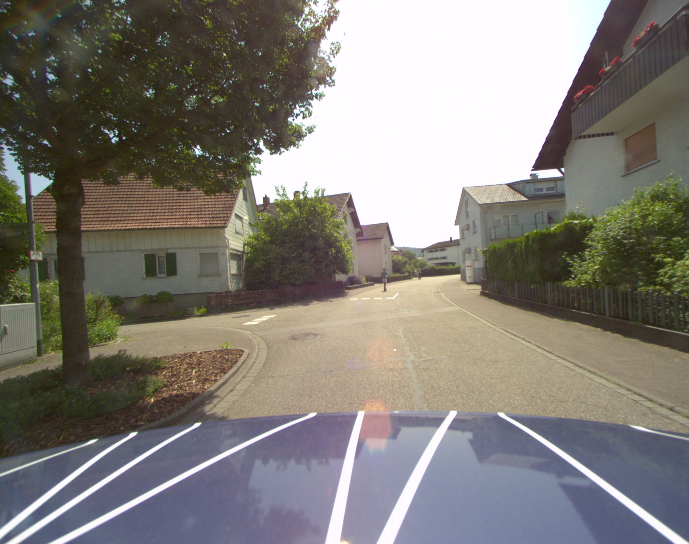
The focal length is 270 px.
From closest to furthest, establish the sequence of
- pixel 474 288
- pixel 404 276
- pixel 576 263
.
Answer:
pixel 576 263 → pixel 474 288 → pixel 404 276

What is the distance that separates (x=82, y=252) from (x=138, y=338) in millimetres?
11149

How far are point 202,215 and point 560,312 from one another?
1776cm

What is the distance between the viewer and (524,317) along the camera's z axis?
831 centimetres

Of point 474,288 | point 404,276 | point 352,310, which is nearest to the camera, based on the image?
point 352,310

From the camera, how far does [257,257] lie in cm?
1814

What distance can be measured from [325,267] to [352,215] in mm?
12476

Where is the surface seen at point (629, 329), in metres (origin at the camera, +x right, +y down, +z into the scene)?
(5.59, 1.12, 4.97)

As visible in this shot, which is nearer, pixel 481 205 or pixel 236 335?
pixel 236 335

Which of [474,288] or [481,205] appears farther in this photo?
[481,205]

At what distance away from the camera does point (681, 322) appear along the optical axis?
14.1 feet

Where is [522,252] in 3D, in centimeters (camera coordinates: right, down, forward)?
(614, -68, 898)

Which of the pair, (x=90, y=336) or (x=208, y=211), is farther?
(x=208, y=211)

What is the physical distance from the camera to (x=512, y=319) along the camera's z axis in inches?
329

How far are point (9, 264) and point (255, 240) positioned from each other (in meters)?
13.0

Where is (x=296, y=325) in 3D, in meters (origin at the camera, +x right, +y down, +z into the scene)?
(-1.62, 1.83, 9.43)

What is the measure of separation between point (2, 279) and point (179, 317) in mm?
6202

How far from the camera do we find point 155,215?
16.7 metres

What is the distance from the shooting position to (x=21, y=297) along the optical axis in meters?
6.98

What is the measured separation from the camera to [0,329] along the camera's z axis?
206 inches

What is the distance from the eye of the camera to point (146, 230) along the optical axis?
51.0 feet

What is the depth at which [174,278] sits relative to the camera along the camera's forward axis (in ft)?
53.5

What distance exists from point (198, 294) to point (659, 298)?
60.5 ft
